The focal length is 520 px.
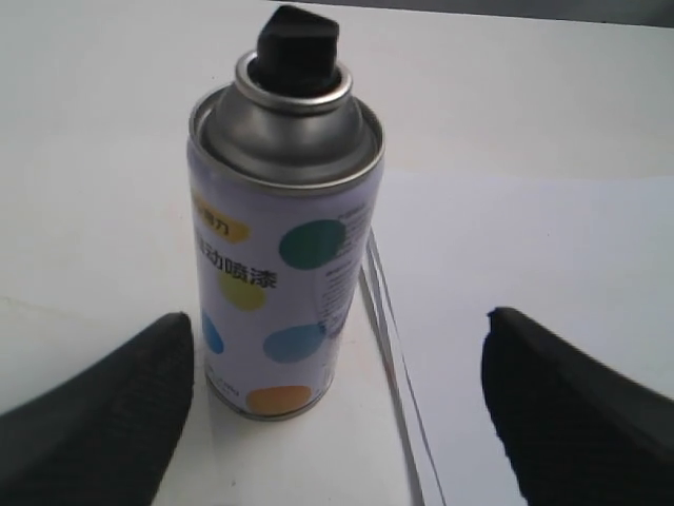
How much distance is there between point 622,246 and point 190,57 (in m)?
0.355

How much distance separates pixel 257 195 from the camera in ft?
0.447

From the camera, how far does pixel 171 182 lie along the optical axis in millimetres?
321

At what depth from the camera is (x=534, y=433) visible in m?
0.094

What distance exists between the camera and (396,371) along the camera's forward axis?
246 mm

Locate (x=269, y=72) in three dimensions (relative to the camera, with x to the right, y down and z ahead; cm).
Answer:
(-1.7, -4.1, 13.6)

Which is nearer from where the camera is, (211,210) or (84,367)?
(211,210)

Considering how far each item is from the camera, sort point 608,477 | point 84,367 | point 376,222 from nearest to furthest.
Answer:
point 608,477 < point 84,367 < point 376,222

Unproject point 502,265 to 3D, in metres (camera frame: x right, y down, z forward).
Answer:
(0.098, 0.021, 0.303)

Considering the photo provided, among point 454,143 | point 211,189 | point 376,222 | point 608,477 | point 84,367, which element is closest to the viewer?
point 608,477

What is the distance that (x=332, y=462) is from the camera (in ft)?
0.699

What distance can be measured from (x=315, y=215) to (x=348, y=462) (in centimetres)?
12.3

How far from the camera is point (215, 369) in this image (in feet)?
0.691

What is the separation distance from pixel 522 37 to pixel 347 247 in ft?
1.563

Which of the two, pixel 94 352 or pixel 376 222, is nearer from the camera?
pixel 94 352

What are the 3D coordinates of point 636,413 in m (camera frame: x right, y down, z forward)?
(0.043, 0.026, 0.074)

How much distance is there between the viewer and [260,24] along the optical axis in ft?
1.631

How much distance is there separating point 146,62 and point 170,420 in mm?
381

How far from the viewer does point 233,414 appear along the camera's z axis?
0.222 meters

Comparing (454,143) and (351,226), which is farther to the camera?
(454,143)

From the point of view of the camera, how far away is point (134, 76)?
1.321ft

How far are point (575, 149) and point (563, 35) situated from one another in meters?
0.221

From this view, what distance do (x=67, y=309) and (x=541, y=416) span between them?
22.7cm
